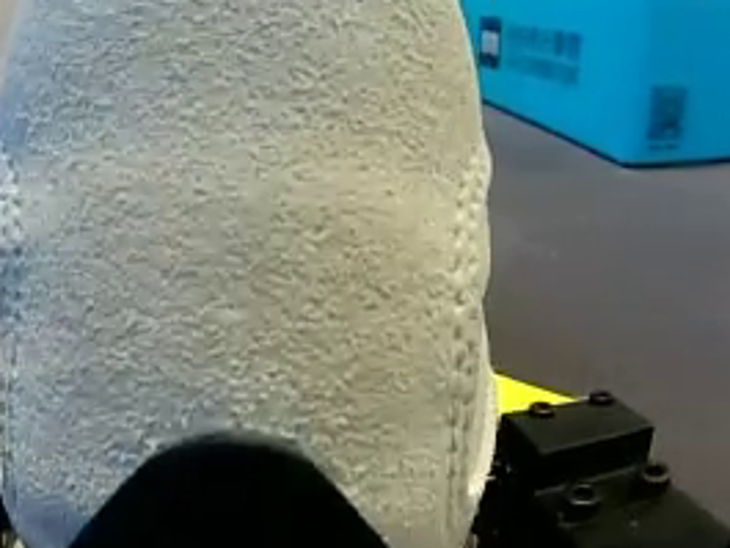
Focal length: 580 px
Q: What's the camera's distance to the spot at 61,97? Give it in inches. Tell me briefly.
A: 2.3 inches from the camera.
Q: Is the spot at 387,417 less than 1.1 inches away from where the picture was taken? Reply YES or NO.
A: NO
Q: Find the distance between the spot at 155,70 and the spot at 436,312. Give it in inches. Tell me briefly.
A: 1.7 inches or so.
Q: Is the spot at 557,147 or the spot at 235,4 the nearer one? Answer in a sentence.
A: The closer one is the spot at 235,4.
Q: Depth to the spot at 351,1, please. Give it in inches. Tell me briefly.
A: Maybe 2.5 inches.
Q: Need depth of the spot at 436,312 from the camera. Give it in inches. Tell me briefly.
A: Estimated at 2.7 inches.
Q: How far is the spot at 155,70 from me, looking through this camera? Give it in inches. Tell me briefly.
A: Somewhere near 2.3 inches.
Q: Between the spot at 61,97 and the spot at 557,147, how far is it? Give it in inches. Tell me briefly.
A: Somewhere around 18.0 inches.
